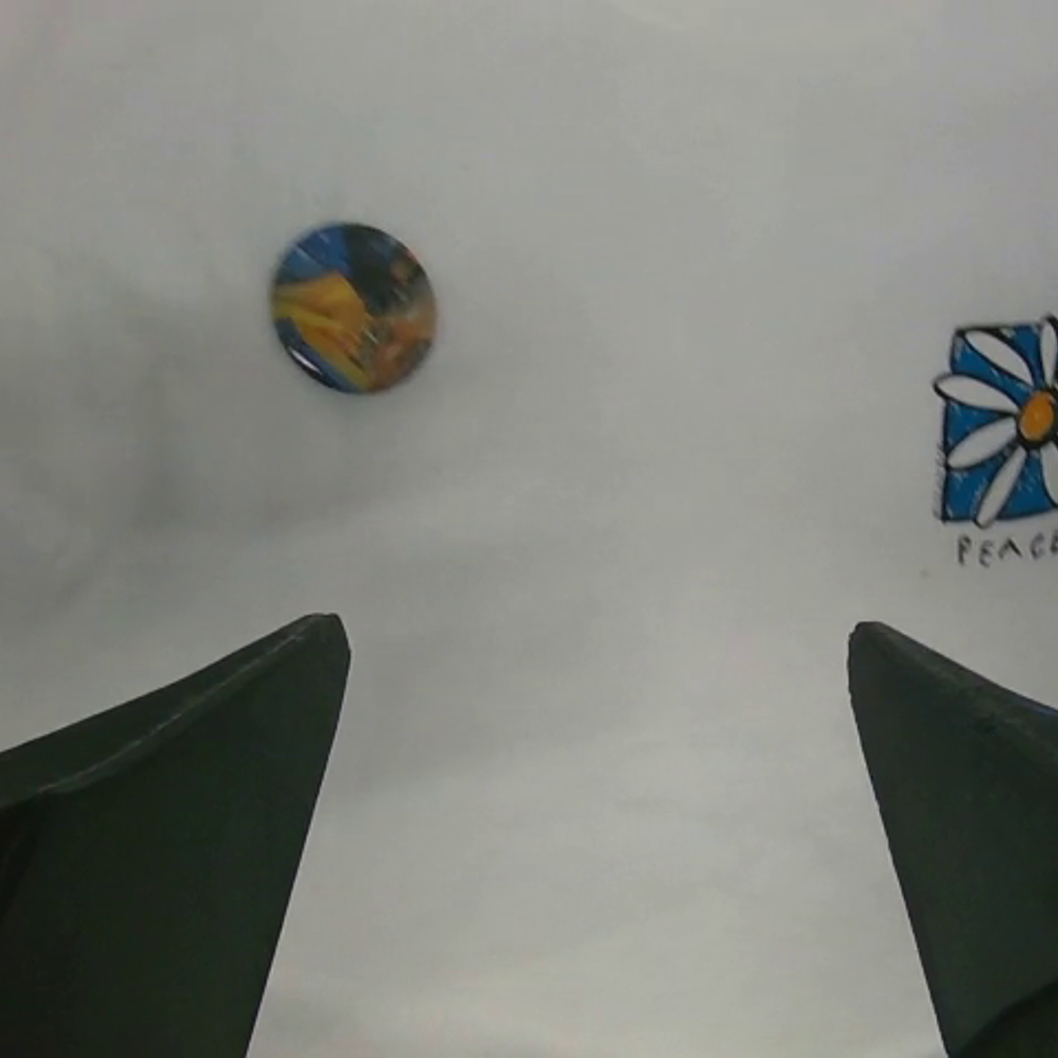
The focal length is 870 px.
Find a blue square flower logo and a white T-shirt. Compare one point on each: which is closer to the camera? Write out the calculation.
Blue square flower logo: at (1032, 395), depth: about 30.1 cm
White T-shirt: at (715, 232), depth: about 25.7 cm
Comparison: 25.7 < 30.1
Answer: white T-shirt
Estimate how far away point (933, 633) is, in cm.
31.0
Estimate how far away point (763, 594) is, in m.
0.29
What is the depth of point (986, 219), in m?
0.28
